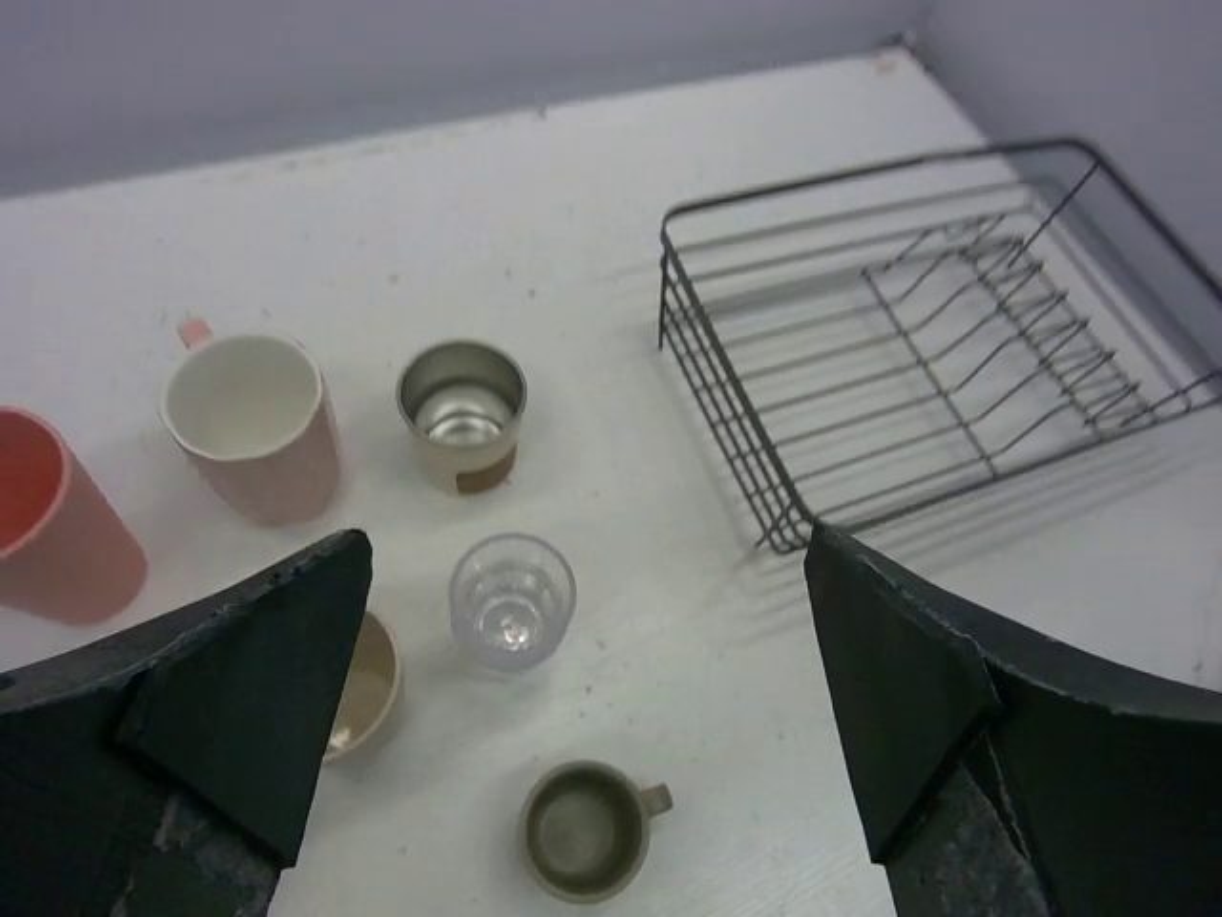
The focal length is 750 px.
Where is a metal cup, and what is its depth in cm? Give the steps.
Position in the image: (461, 396)
Edge pixels: (462, 341), (462, 491)
Size in the image = 491 - 341 = 150 px
Actual size: about 9.6 cm
Depth = focal length * actual size / size in the image = 750 * 9.6 / 150 = 48.0 cm
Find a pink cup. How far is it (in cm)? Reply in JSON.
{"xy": [73, 564], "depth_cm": 37.0}
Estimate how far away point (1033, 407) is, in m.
0.614
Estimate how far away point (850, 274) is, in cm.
65.4
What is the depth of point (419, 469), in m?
0.510
